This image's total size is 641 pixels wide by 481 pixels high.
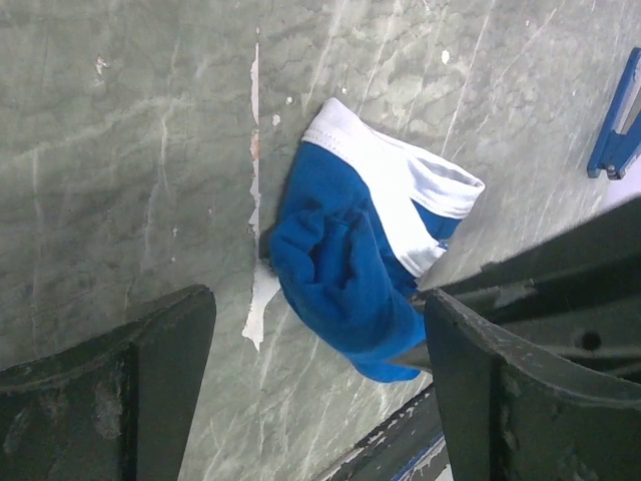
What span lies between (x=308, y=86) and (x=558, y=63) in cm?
26.2

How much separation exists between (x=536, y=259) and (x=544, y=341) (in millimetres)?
34

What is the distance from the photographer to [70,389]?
0.07 meters

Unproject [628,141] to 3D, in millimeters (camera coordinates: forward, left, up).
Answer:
(453, -334, 107)

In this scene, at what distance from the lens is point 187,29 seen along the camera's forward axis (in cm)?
12.4

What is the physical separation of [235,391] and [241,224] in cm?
7.2

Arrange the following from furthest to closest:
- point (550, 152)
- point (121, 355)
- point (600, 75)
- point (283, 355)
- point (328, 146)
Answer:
point (600, 75) → point (550, 152) → point (283, 355) → point (328, 146) → point (121, 355)

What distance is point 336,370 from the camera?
0.743 feet

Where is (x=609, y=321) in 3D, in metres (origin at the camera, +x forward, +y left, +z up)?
(0.158, -0.109, -0.031)

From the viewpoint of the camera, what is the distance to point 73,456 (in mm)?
70

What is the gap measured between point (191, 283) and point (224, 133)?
0.05 m

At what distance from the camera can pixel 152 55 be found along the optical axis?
0.12 m

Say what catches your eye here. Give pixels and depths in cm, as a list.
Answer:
- blue stapler [639, 110]: 45.4 cm
- blue underwear [354, 261]: 15.9 cm

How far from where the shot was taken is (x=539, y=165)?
0.36m

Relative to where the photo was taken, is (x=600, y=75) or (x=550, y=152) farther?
(x=600, y=75)

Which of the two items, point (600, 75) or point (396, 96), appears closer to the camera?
point (396, 96)

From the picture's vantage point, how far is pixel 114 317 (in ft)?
0.43

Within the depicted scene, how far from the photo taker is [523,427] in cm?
6.9
